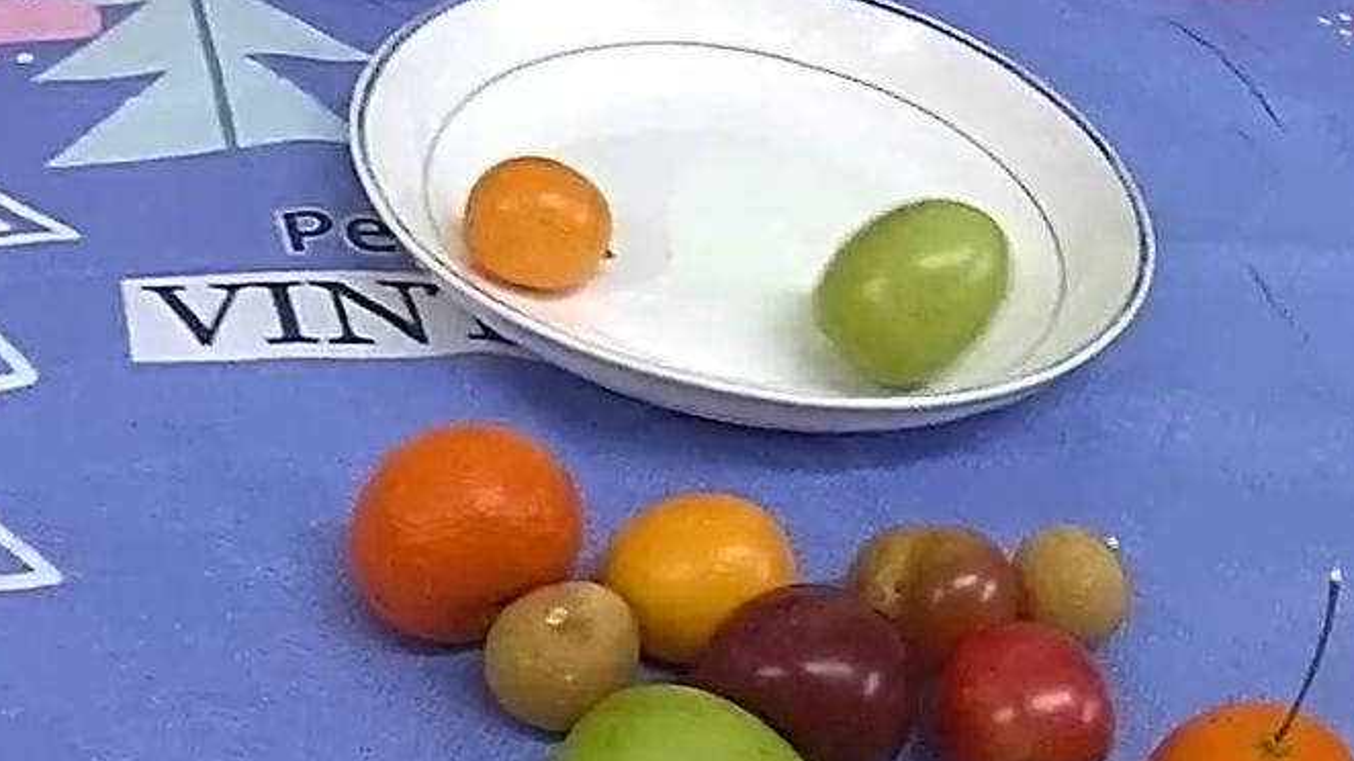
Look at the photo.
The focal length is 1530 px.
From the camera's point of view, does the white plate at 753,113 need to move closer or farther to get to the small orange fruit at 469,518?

closer

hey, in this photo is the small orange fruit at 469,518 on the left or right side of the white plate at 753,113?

left

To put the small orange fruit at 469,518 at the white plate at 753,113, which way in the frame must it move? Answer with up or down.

up

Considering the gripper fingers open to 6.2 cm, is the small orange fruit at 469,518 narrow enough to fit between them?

Yes

